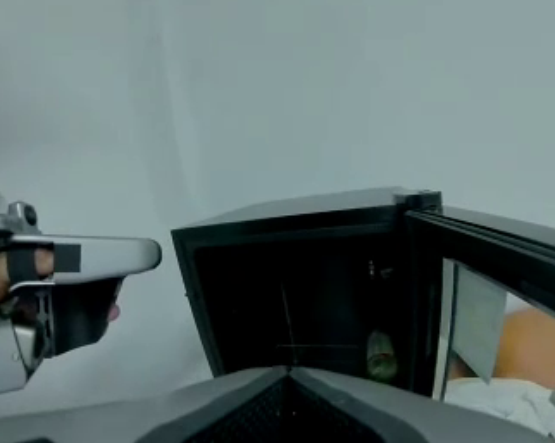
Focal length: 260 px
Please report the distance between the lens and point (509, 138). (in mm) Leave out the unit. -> 478
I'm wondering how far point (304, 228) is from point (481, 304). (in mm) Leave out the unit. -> 219
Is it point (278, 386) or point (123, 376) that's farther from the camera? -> point (123, 376)
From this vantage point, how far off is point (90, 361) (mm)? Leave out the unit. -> 514
